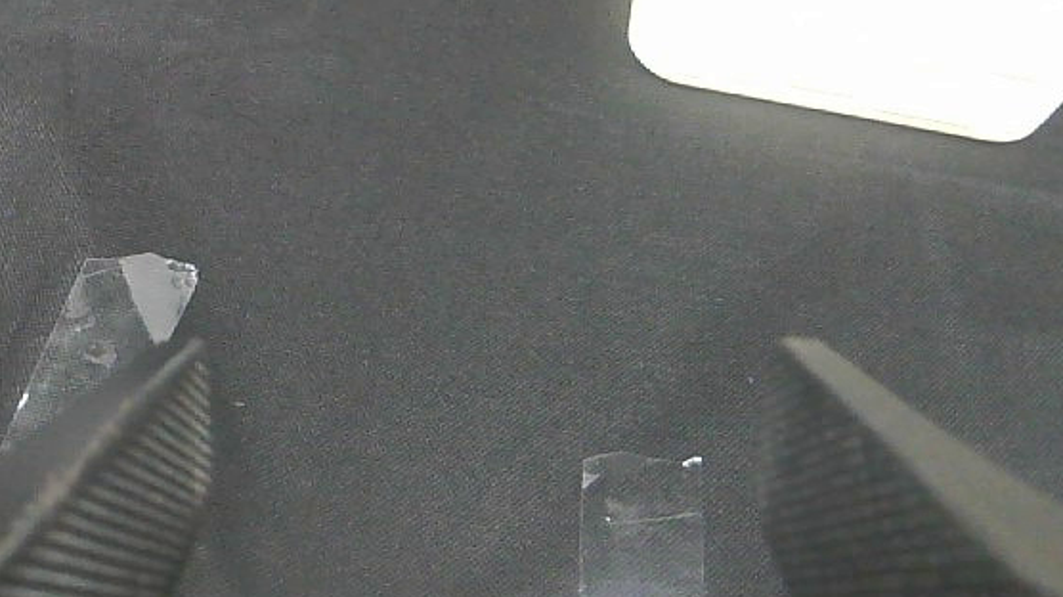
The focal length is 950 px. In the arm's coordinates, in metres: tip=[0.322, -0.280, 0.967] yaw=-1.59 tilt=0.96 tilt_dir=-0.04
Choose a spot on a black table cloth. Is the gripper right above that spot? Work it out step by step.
Black table cloth: pixel (412, 81)
Where the gripper would land: below the image
Offset right in the image ≈ -0.022 m
Offset up in the image ≈ 0.258 m
Image right, in the arm's axes = (cos(yaw), sin(yaw)) = (cos(-1.59), sin(-1.59)) = (-0.019, -1.000)
Image up, in the arm's axes = (-sin(yaw), cos(yaw)) = (1.000, -0.019)
Move = offset right × image right + offset up × image up = -0.022 × (-0.019, -1.000) + 0.258 × (1.000, -0.019) = (0.258, 0.017) m
Target = tip + move = (0.322, -0.280) + (0.258, 0.017) = (0.580, -0.263) m
Distance to move = √(0.258² + 0.017²) = 0.259 m
Lined up (within 0.02 m)? 0.259 ≥ 0.02, so no
